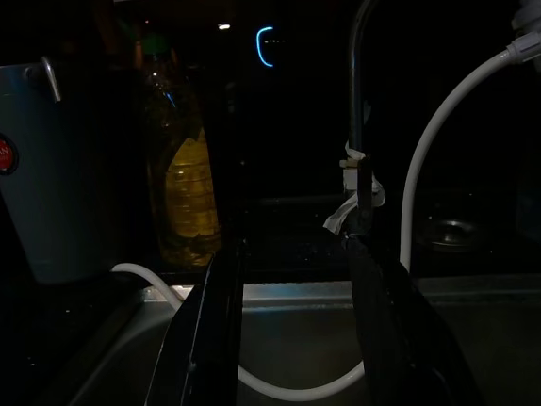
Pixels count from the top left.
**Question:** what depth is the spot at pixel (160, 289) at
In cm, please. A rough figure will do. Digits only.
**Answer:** 44

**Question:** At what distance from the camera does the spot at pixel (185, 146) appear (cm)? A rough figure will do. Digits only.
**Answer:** 44

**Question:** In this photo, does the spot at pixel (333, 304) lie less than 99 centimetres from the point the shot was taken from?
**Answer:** yes

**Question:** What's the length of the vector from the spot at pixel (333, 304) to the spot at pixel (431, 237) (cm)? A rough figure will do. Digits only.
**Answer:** 14

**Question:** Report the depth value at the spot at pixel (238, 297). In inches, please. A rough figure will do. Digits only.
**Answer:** 3

